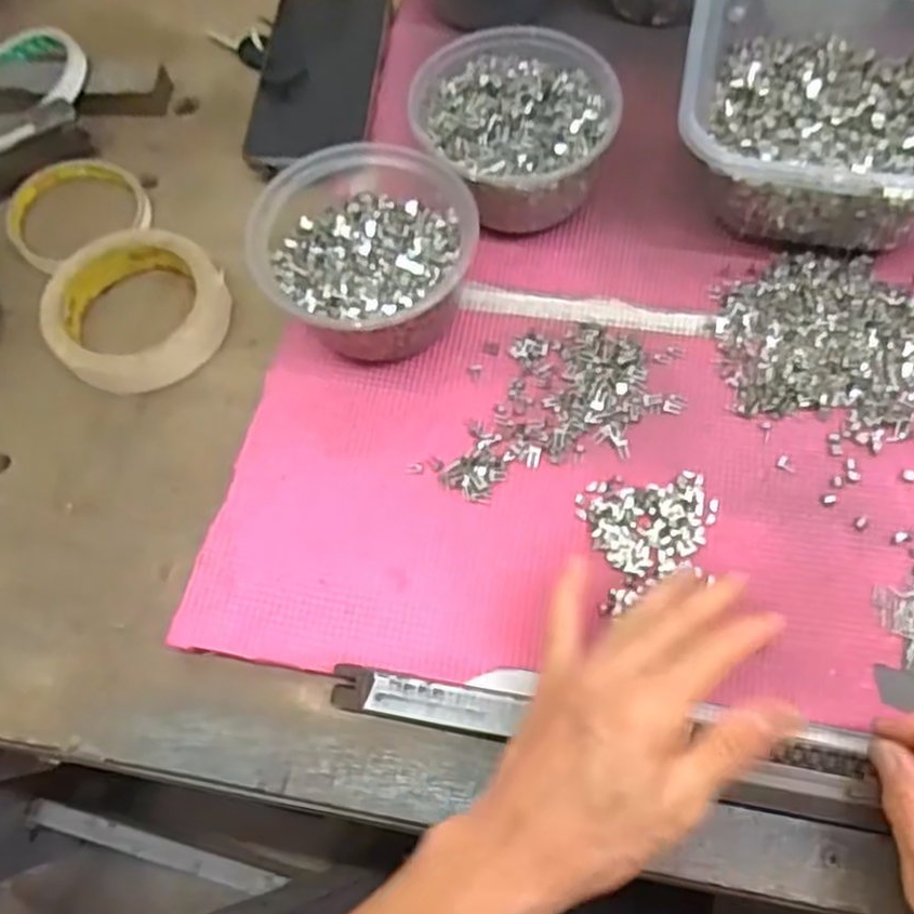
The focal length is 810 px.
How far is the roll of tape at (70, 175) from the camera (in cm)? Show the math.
Opposite edges: (9, 240), (138, 178)
Physical span ≈ 9.0 cm
Span in pixels = √((138 - 9)² + (240 - 178)²) = 143 px
Distance from the camera = focal length · physical span / span in pixels = 810 · 9.0 / 143 = 51.0 cm
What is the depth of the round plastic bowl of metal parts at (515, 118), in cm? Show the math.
Opposite edges: (408, 119), (621, 119)
Physical span ≈ 12.4 cm
Span in pixels = 621 - 408 = 213 px
Distance from the camera = focal length · physical span / span in pixels = 810 · 12.4 / 213 = 47.2 cm
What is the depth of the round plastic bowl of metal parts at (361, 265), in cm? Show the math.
Opposite edges: (244, 252), (476, 252)
Physical span ≈ 12.5 cm
Span in pixels = 476 - 244 = 232 px
Distance from the camera = focal length · physical span / span in pixels = 810 · 12.5 / 232 = 43.6 cm
